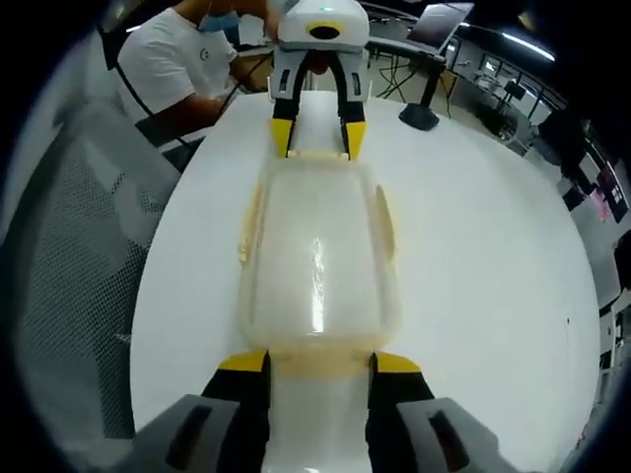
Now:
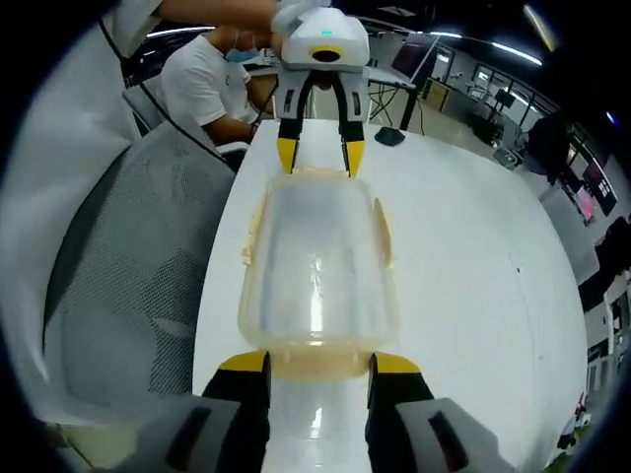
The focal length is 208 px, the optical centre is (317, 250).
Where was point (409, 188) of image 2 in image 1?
[463, 204]
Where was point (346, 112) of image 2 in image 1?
moved
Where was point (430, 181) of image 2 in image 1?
[483, 190]
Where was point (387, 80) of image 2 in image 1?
[409, 48]
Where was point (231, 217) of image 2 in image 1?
[154, 272]
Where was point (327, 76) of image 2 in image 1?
moved
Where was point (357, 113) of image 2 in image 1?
moved
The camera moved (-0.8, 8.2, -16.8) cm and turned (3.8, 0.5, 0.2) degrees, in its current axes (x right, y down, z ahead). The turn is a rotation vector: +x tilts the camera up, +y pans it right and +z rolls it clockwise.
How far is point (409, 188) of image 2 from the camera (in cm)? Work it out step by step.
Match in image 1: (463, 204)
Lens distortion: too large to triangulate
Depth by eye ≈ 38.0 cm
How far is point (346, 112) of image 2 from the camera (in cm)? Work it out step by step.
Match in image 1: it moved, so can't triangulate
Depth by eye ≈ 18.2 cm
